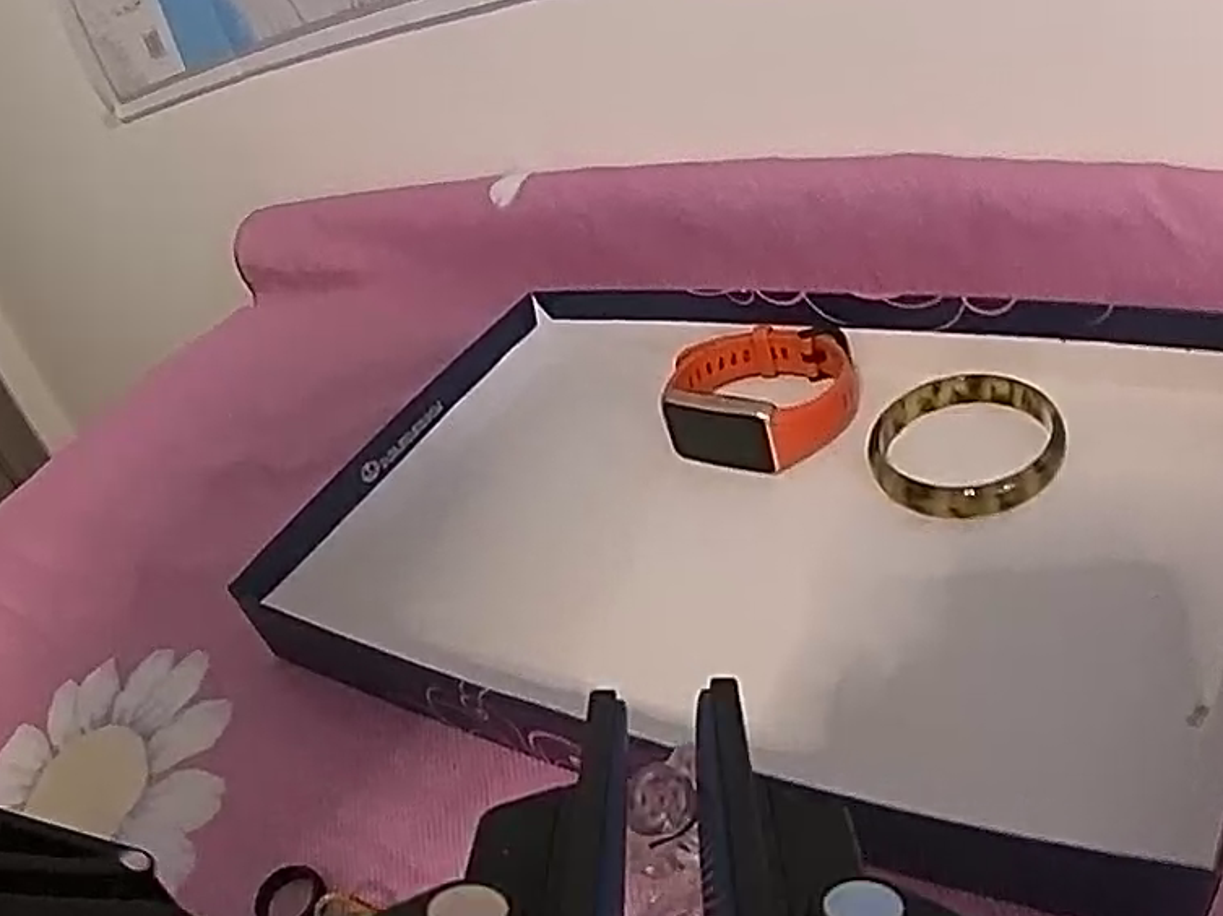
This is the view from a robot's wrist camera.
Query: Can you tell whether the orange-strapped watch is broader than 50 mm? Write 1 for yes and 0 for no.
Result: 1
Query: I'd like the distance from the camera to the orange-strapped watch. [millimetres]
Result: Roughly 319 mm from the viewpoint.
